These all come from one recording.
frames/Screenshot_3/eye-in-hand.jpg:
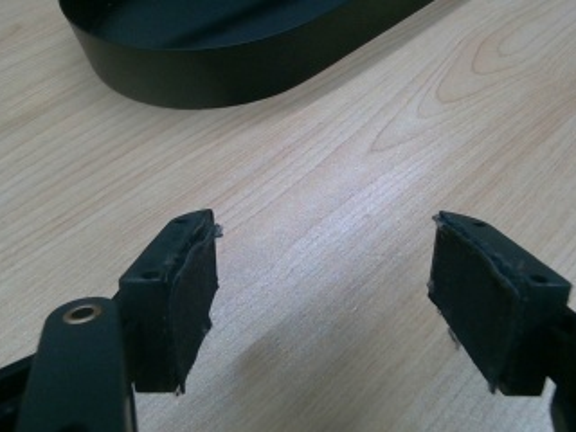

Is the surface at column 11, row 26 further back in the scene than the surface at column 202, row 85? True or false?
true
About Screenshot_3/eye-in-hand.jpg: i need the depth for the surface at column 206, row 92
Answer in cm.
approx. 17.8 cm
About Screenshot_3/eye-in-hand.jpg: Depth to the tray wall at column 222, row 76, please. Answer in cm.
approx. 17.2 cm
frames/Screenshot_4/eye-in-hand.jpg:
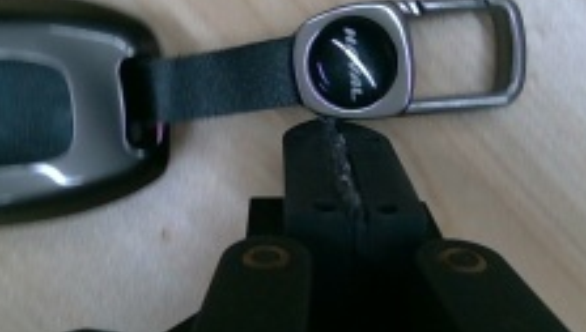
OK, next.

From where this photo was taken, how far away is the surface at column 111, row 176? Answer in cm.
approx. 9.7 cm
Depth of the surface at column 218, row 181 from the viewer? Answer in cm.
approx. 11.1 cm
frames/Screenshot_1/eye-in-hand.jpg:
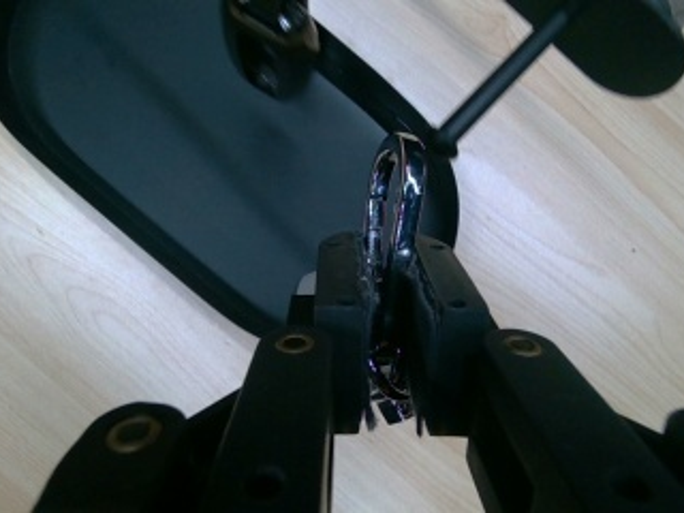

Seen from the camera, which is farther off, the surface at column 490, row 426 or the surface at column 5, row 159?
the surface at column 5, row 159
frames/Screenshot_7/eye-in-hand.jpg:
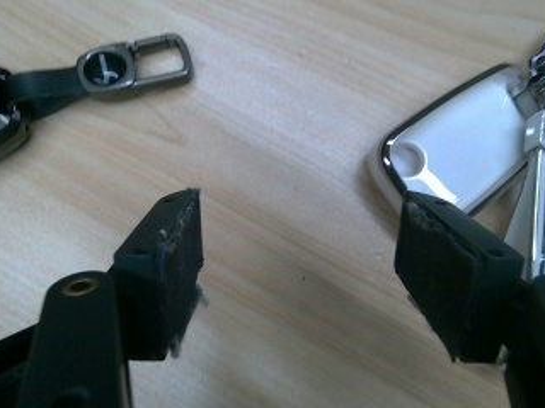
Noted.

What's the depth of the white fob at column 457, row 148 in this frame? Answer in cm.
approx. 13.1 cm
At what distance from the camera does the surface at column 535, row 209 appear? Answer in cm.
approx. 11.8 cm
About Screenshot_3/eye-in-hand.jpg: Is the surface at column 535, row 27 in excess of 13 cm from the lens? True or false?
true
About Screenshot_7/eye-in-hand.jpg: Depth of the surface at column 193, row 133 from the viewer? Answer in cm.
approx. 14.5 cm
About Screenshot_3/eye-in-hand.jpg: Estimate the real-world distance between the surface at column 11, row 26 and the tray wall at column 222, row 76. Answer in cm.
approx. 16.7 cm
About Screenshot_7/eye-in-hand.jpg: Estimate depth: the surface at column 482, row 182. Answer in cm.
approx. 12.9 cm
